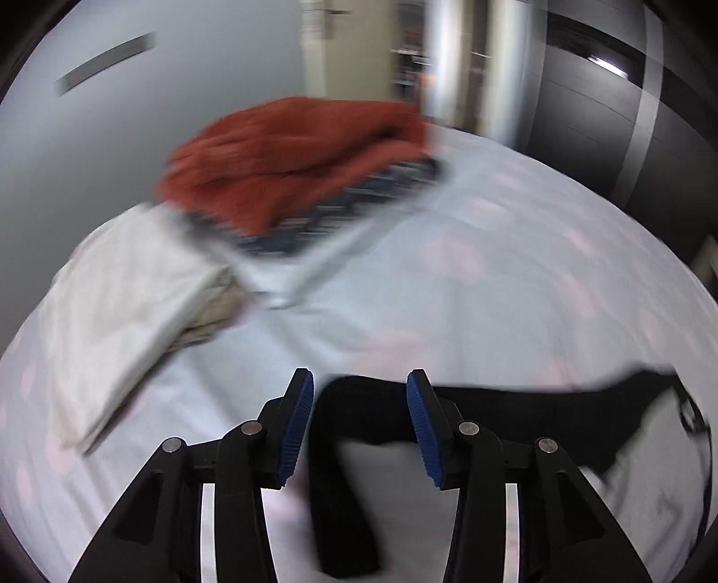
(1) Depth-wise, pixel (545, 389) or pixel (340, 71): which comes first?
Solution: Pixel (545, 389).
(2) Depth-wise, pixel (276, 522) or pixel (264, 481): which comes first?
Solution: Pixel (264, 481).
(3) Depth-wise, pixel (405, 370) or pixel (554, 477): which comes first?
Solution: Pixel (554, 477).
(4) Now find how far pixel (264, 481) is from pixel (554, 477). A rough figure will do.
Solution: 3 in.
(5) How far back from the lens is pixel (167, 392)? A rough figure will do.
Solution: 10 in.
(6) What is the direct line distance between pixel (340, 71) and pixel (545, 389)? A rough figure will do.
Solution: 70 in.
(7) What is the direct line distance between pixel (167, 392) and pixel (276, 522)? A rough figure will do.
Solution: 7 in.
